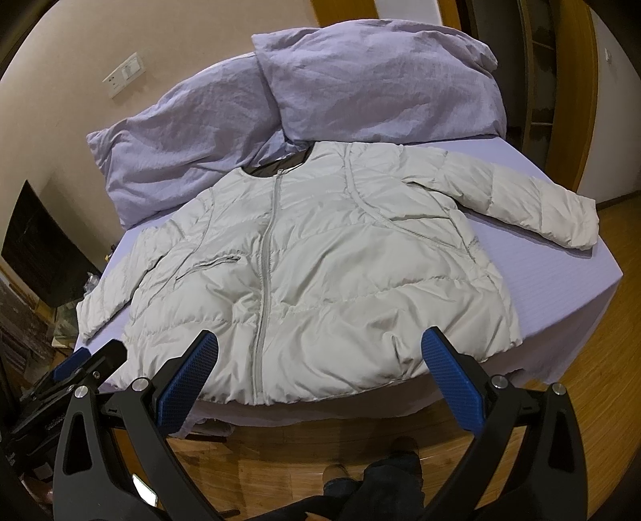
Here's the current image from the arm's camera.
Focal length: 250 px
Input: Please verify whether the lens is less than 170 mm from the pale grey puffer jacket located at 320,272. True or false?
Output: false
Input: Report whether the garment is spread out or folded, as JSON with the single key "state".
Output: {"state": "spread out"}
Input: Can you tell me which is farther away, pixel 220,437 or pixel 402,362?
Output: pixel 220,437
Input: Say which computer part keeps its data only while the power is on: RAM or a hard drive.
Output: RAM
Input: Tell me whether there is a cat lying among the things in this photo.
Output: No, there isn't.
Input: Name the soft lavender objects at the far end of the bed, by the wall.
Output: Pillows
